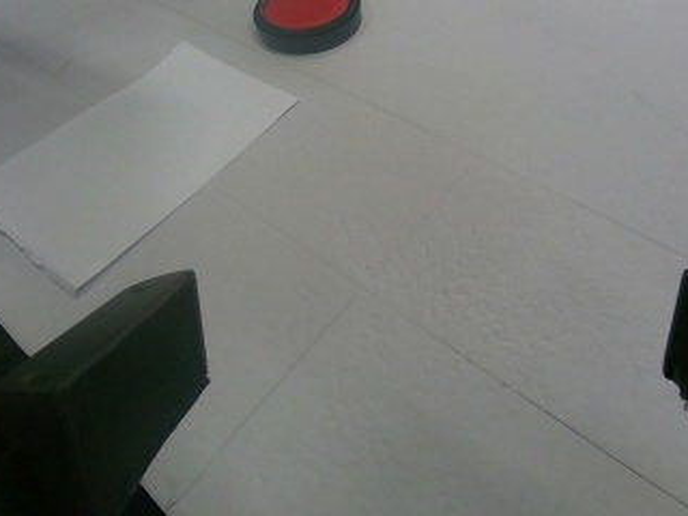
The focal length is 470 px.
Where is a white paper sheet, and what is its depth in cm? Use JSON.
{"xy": [91, 188], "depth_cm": 24.2}
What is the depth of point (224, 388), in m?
0.182
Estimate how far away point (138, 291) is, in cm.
7.8
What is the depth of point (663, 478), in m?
0.154
